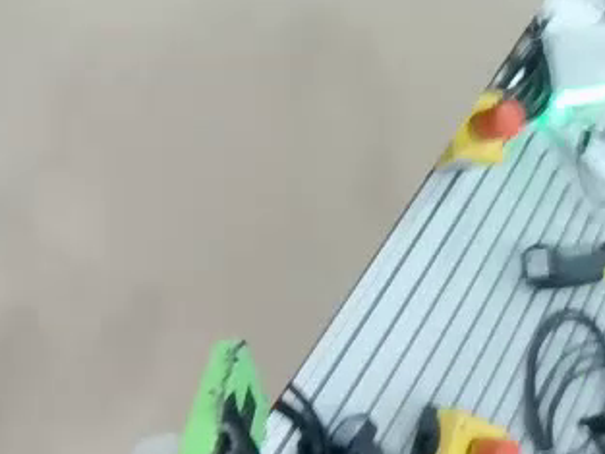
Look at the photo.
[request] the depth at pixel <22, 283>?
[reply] 381 millimetres
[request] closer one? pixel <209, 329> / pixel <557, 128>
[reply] Pixel <209, 329>
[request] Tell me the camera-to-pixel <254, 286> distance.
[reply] 461 millimetres
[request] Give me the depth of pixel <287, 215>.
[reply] 478 millimetres
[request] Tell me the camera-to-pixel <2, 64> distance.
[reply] 379 millimetres
